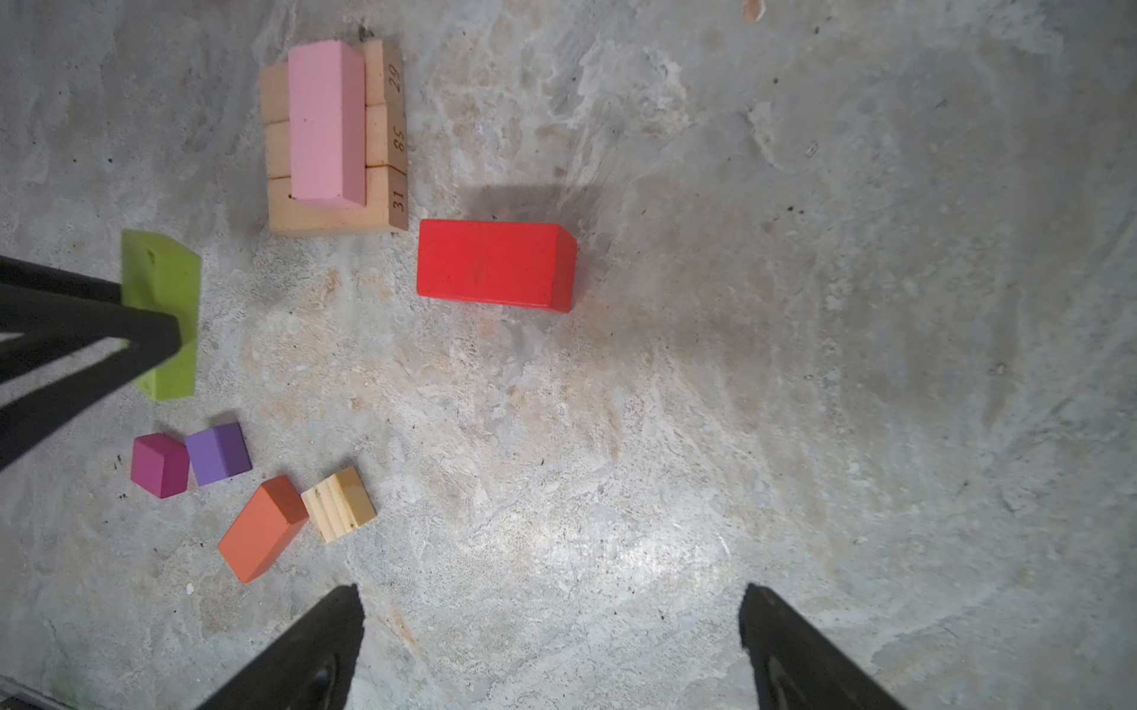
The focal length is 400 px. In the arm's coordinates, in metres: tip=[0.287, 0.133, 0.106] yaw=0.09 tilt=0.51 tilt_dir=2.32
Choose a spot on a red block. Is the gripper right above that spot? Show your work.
Red block: at (492, 264)
Going straight down, the gripper lands at: (612, 483)
Error right in the picture ≈ -0.043 m
Error up in the picture ≈ 0.088 m
Picture right, in the arm's axes = (cos(yaw), sin(yaw)) = (cos(0.09), sin(0.09)) = (0.996, 0.090)
Picture up, in the arm's axes = (-sin(yaw), cos(yaw)) = (-0.090, 0.996)
Move = error right × picture right + error up × picture up = -0.043 × (0.996, 0.090) + 0.088 × (-0.090, 0.996) = (-0.051, 0.084) m
Goal = tip + move = (0.287, 0.133) + (-0.051, 0.084) = (0.236, 0.217) m
Distance to move = √((-0.051)² + 0.084²) = 0.098 m
Lined up (within 0.02 m)? 0.098 ≥ 0.02, so no
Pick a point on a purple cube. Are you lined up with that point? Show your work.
Purple cube: at (218, 453)
Going straight down, the gripper lands at: (612, 483)
Error right in the picture ≈ -0.233 m
Error up in the picture ≈ -0.001 m
Picture right, in the arm's axes = (cos(yaw), sin(yaw)) = (cos(0.09), sin(0.09)) = (0.996, 0.090)
Picture up, in the arm's axes = (-sin(yaw), cos(yaw)) = (-0.090, 0.996)
Move = error right × picture right + error up × picture up = -0.233 × (0.996, 0.090) + (-0.001) × (-0.090, 0.996) = (-0.232, -0.022) m
Goal = tip + move = (0.287, 0.133) + (-0.232, -0.022) = (0.055, 0.111) m
Distance to move = √((-0.232)² + (-0.022)²) = 0.233 m
Lined up (within 0.02 m)? 0.233 ≥ 0.02, so no
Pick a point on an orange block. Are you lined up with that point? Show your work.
Orange block: at (261, 528)
Going straight down, the gripper lands at: (612, 483)
Error right in the picture ≈ -0.203 m
Error up in the picture ≈ -0.041 m
Picture right, in the arm's axes = (cos(yaw), sin(yaw)) = (cos(0.09), sin(0.09)) = (0.996, 0.090)
Picture up, in the arm's axes = (-sin(yaw), cos(yaw)) = (-0.090, 0.996)
Move = error right × picture right + error up × picture up = -0.203 × (0.996, 0.090) + (-0.041) × (-0.090, 0.996) = (-0.198, -0.059) m
Goal = tip + move = (0.287, 0.133) + (-0.198, -0.059) = (0.089, 0.074) m
Distance to move = √((-0.198)² + (-0.059)²) = 0.207 m
Lined up (within 0.02 m)? 0.207 ≥ 0.02, so no
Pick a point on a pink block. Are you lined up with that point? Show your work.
Pink block: at (324, 123)
Going straight down, the gripper lands at: (612, 483)
Error right in the picture ≈ -0.122 m
Error up in the picture ≈ 0.150 m
Picture right, in the arm's axes = (cos(yaw), sin(yaw)) = (cos(0.09), sin(0.09)) = (0.996, 0.090)
Picture up, in the arm's axes = (-sin(yaw), cos(yaw)) = (-0.090, 0.996)
Move = error right × picture right + error up × picture up = -0.122 × (0.996, 0.090) + 0.150 × (-0.090, 0.996) = (-0.135, 0.138) m
Goal = tip + move = (0.287, 0.133) + (-0.135, 0.138) = (0.152, 0.271) m
Distance to move = √((-0.135)² + 0.138²) = 0.193 m
Lined up (within 0.02 m)? 0.193 ≥ 0.02, so no
